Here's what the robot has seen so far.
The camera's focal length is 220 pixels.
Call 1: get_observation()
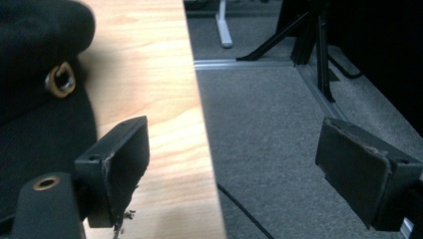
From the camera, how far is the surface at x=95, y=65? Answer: 0.21 m
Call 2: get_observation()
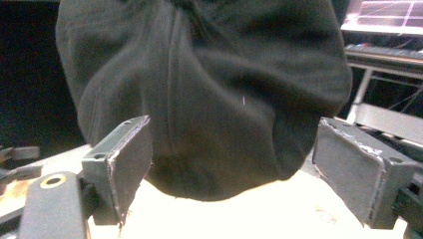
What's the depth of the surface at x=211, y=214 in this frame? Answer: 0.43 m
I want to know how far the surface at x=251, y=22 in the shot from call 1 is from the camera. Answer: 1.67 m
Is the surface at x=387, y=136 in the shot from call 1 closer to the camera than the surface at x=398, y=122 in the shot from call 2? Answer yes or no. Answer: yes
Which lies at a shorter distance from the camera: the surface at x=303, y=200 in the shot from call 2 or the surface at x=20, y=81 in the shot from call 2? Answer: the surface at x=303, y=200 in the shot from call 2
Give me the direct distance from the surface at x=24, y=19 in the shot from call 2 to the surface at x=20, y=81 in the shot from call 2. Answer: 0.31 m
